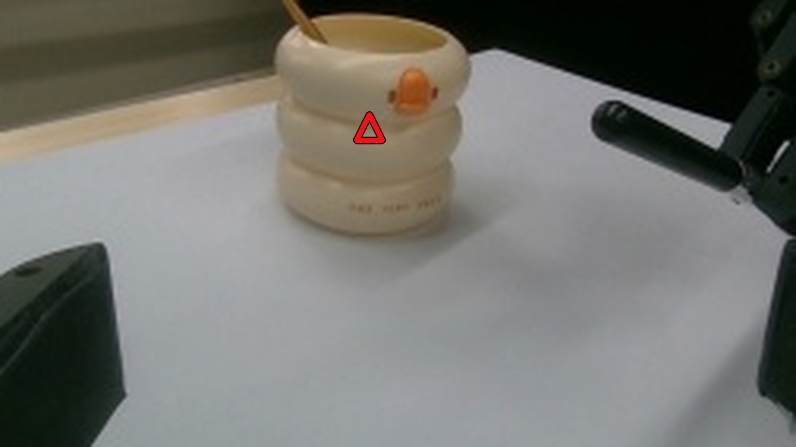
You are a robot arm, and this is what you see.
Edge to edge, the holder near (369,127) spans 9.9 cm.
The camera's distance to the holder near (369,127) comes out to 33.9 cm.
